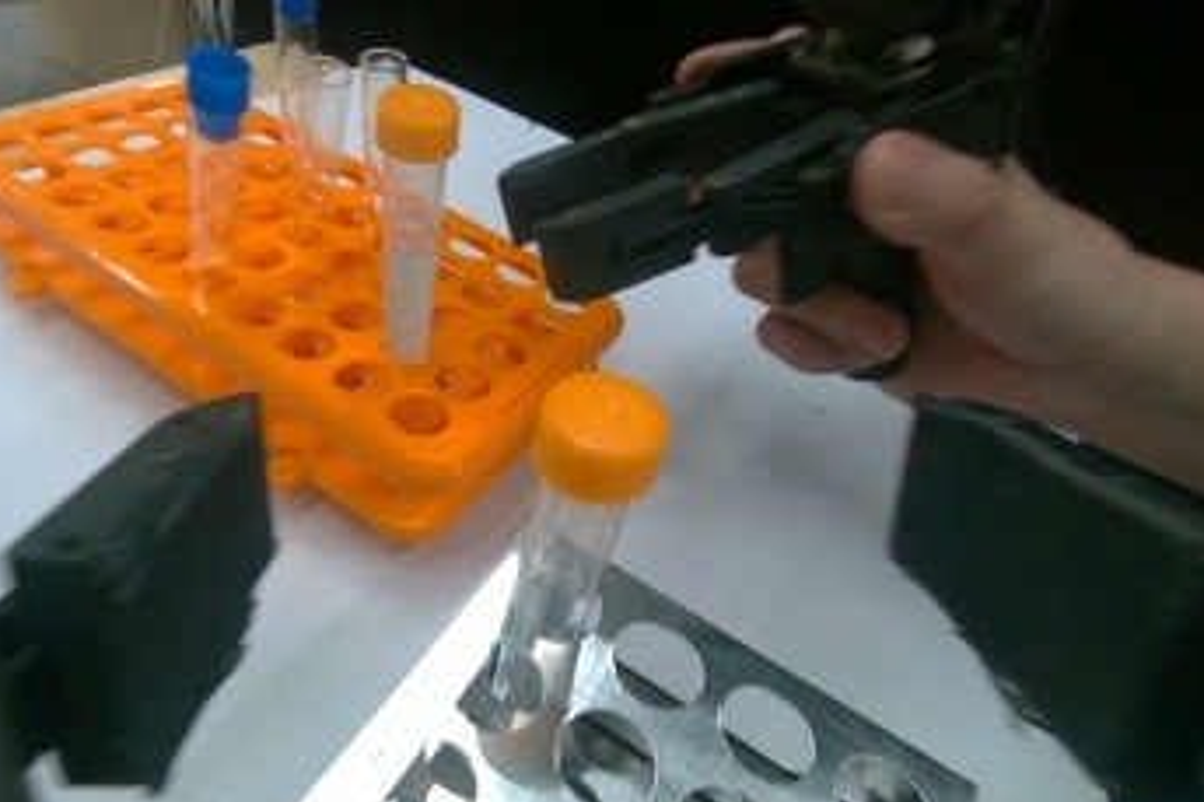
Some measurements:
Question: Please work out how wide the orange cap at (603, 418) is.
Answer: 1.9 cm

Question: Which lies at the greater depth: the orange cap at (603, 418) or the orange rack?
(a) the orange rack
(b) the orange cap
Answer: a

